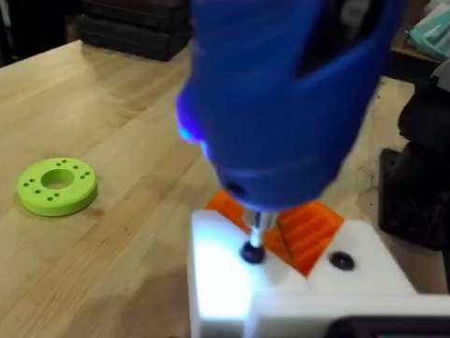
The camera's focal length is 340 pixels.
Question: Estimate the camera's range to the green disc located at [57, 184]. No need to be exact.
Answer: I'd estimate 42 cm.

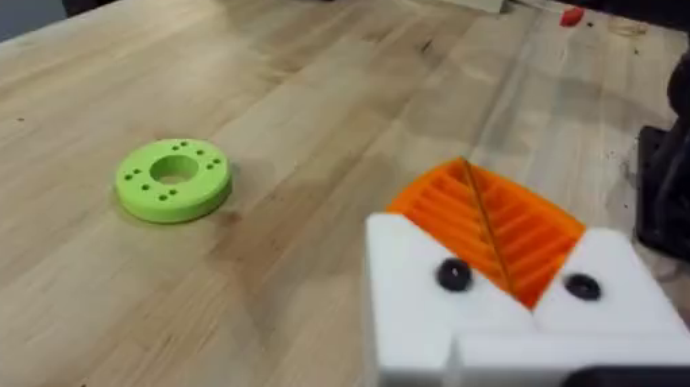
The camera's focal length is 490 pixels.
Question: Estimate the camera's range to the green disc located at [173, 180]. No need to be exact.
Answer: I'd estimate 41 cm.

